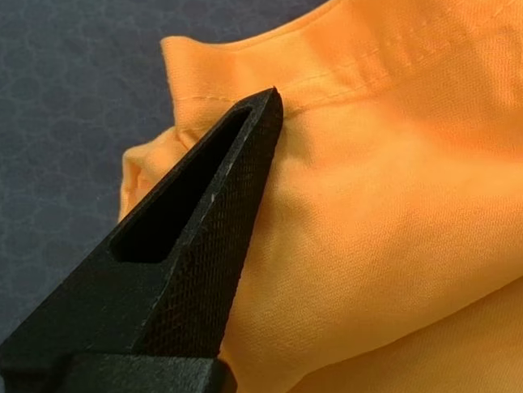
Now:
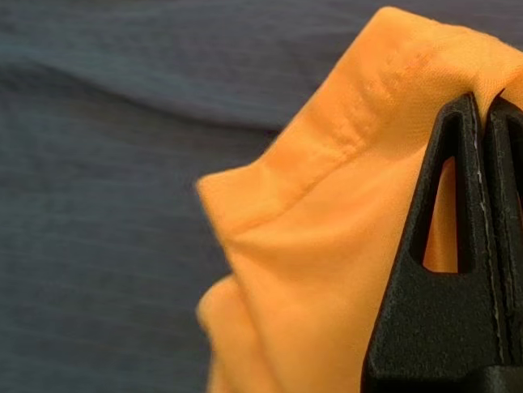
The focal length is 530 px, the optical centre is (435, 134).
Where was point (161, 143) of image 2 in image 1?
out of view
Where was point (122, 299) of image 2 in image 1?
[46, 114]
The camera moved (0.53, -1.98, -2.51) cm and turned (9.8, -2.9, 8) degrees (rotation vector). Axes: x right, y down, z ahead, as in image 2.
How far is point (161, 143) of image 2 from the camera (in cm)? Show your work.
Match in image 1: out of view, so can't triangulate
Estimated depth ~ 19.3 cm
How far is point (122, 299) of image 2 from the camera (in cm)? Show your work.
Match in image 1: (46, 114)
Lens distortion: small
Corrected for the turn = (46, 114) rotated by (-9.8, 2.9, -8) degrees = (87, 256)
Parallax in y = 256 - 299 = -43 px
Pixels from centre = 256 - 134 = 122 px
Depth = (focal length * move down - pixels from centre * move ahead) / parallax = (530 * (-1.98) - 122 * (-2.51)) / (-43) = (-1049.4 - (-306.22)) / (-43) = -743.18 / (-43) = 17.3 cm
